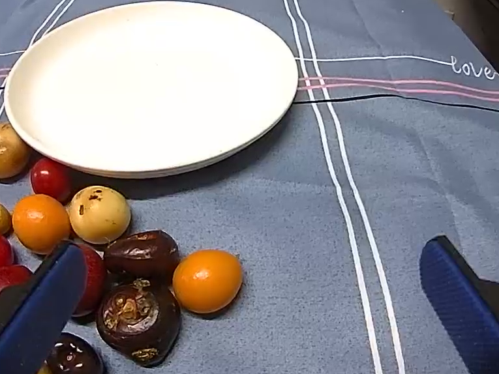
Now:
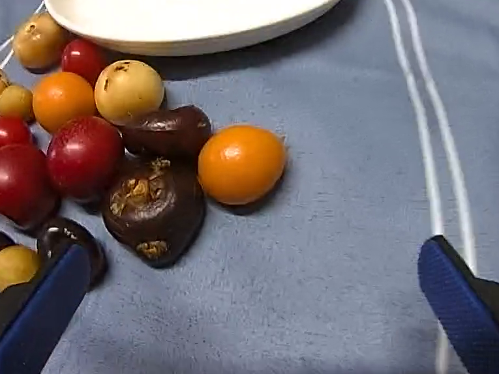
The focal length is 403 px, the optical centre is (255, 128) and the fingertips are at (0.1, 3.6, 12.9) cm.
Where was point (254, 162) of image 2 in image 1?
[219, 281]
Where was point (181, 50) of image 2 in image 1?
[141, 175]
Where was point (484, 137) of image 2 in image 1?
[403, 237]
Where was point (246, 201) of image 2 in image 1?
[214, 309]
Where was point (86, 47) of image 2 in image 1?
[53, 167]
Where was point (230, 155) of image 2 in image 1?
[201, 277]
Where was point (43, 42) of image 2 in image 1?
[8, 155]
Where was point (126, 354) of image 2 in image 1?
out of view
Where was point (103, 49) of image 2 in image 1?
[69, 169]
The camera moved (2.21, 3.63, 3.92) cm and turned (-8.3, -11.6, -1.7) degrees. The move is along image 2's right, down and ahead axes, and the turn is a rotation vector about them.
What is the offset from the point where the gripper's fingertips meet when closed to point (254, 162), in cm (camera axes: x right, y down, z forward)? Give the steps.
In image 1: (219, 281)
Lens distortion: too large to triangulate
Depth ≈ 16.6 cm
Right of the camera = (x - centre x) · depth / focal length = (254 - 255) · 16.6 / 403 = 0.0 cm
Down from the camera = (y - centre y) · depth / focal length = (162 - 128) · 16.6 / 403 = 1.4 cm
Offset = (right, down, depth) - fingertips = (0.0, 1.4, 16.6) - (0.1, 3.6, 12.9) = (-0.1, -2.2, 3.7) cm
Between the fingers? no
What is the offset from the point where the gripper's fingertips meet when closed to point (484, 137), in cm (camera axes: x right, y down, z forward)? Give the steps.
In image 1: (403, 237)
Lens distortion: too large to triangulate
Depth ≈ 19.1 cm
Right of the camera ≈ 12.3 cm
Down from the camera ≈ 0.5 cm
Offset = (right, down, depth) - fingertips = (12.3, 0.5, 19.1) - (0.1, 3.6, 12.9) = (12.2, -3.1, 6.2) cm
Between the fingers? no
